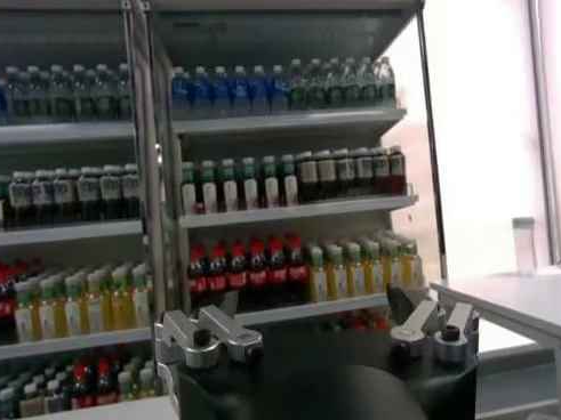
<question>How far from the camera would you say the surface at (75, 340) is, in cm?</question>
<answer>Looks like 124.2 cm.</answer>
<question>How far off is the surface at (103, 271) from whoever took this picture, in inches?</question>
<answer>About 53.1 in.</answer>
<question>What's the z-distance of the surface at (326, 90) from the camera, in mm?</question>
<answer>Looks like 1426 mm.</answer>
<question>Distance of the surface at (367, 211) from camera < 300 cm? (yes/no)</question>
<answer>yes</answer>
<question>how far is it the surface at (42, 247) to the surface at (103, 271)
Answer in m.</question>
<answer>Just about 0.384 m.</answer>
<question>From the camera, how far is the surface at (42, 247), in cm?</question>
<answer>Close to 154.7 cm.</answer>
